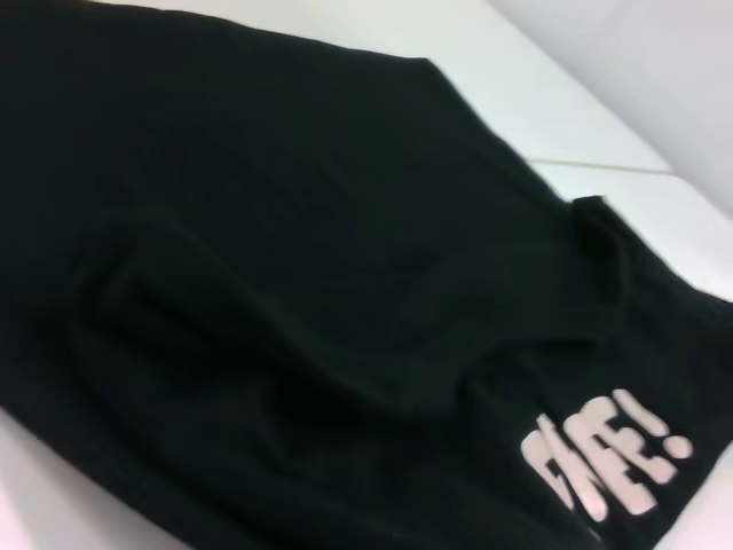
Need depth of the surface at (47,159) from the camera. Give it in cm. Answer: 30.6 centimetres
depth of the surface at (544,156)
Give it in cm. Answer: 66.4 centimetres
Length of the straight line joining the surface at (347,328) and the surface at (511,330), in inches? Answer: 4.2 inches
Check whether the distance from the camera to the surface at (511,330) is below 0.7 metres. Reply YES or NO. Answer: YES
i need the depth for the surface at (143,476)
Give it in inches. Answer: 8.7 inches
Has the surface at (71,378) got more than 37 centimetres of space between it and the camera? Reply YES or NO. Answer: NO
